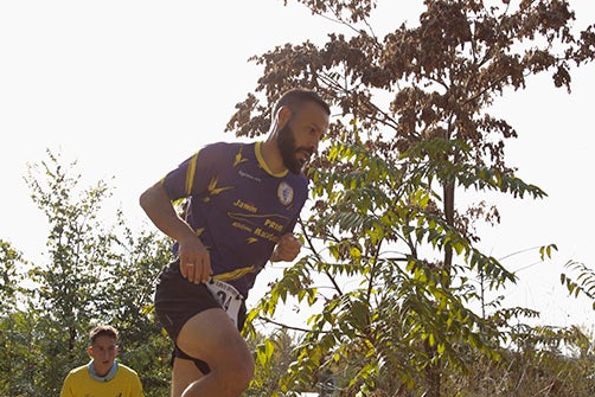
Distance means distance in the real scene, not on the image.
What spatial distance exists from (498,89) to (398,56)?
61.6 inches

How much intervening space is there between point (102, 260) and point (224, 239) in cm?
1137

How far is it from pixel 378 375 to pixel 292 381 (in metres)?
0.66

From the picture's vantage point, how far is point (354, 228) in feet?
18.0

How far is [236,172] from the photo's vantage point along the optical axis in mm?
4166

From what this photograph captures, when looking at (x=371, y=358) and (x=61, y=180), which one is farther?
(x=61, y=180)

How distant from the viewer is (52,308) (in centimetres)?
1407

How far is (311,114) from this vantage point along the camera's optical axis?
165 inches

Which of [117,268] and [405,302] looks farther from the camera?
[117,268]

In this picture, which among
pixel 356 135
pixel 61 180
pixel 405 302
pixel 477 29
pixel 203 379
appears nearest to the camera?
pixel 203 379

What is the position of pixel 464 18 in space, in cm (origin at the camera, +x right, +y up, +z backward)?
(241, 261, -1261)

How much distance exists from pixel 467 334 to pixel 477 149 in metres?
7.20

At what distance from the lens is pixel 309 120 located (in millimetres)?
4189

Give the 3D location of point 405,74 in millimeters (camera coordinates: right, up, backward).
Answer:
(1590, 1828, -12736)

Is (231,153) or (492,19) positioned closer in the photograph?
(231,153)

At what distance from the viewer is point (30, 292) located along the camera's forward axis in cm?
1417

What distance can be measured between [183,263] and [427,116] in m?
8.99

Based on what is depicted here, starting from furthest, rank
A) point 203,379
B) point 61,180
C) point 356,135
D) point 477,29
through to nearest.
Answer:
1. point 61,180
2. point 477,29
3. point 356,135
4. point 203,379

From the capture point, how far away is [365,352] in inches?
229

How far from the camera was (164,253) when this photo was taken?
51.6 ft

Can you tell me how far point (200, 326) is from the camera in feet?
12.4

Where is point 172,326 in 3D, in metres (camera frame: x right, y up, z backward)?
(-0.59, -0.60, -3.99)

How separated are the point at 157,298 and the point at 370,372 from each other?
193cm
